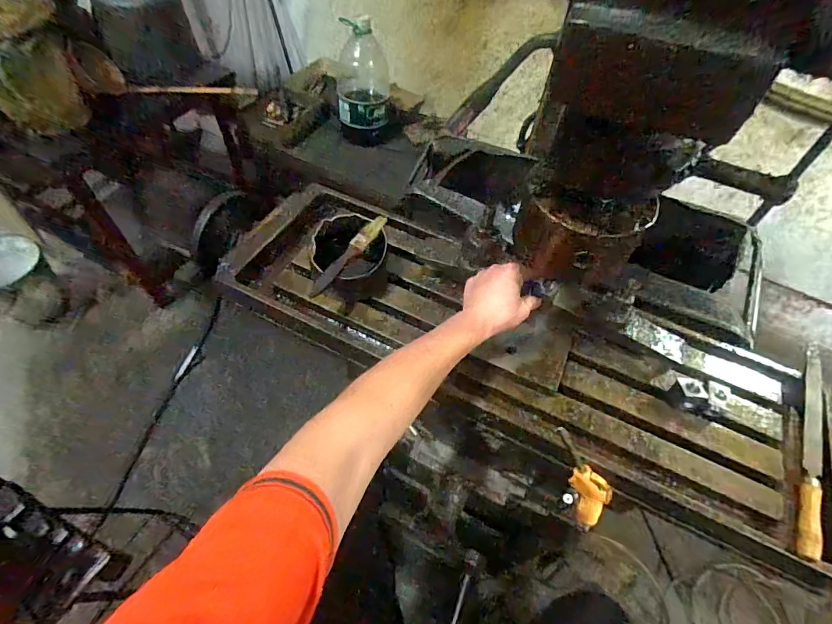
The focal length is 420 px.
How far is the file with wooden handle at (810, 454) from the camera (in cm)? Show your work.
Edges: (811, 344), (808, 559)
Physical size across the line of sight ≈ 24.9 cm
Apparent size = √((811 - 808)² + (559 - 344)²) = 215 px
Distance from the camera = focal length · physical size / apparent size = 420 · 24.9 / 215 = 48.6 cm
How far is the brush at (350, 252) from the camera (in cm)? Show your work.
Edges: (385, 216), (309, 296)
Physical size across the line of sight ≈ 14.6 cm
Apparent size = √((385 - 309)² + (296 - 216)²) = 110 px
Distance from the camera = focal length · physical size / apparent size = 420 · 14.6 / 110 = 55.7 cm
